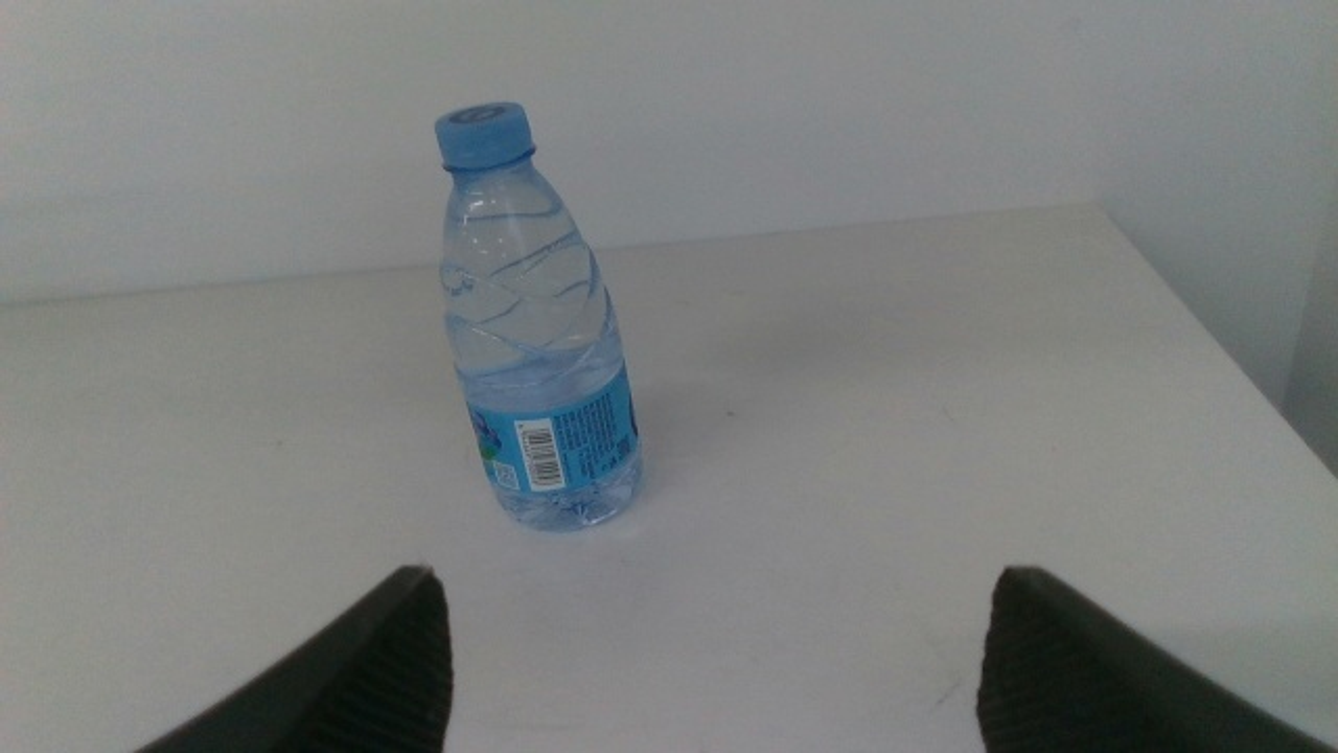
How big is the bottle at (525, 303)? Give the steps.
Physical size ≈ 16.9 cm
Opposite edges: (479, 105), (579, 528)
Size in pixels = √((579 − 479)² + (528 − 105)²) = 435 px
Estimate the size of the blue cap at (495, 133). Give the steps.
Physical size ≈ 2.9 cm
Opposite edges: (441, 146), (527, 126)
Size in pixels = √((527 − 441)² + (146 − 126)²) = 88 px
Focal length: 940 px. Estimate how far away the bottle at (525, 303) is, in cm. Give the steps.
Distance = focal length × physical size / size in pixels = 940 × 16.9 / 435 = 36.5 cm
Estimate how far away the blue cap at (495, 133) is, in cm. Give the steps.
Distance = focal length × physical size / size in pixels = 940 × 2.9 / 88 = 31.0 cm
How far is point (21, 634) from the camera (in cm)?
37.6
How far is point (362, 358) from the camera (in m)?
0.553
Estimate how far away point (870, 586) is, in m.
0.343
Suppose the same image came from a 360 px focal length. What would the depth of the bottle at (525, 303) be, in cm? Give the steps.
Distance = focal length × physical size / size in pixels = 360 × 16.9 / 435 = 14.0 cm
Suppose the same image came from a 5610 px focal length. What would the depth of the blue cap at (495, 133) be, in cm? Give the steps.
Distance = focal length × physical size / size in pixels = 5610 × 2.9 / 88 = 184.9 cm
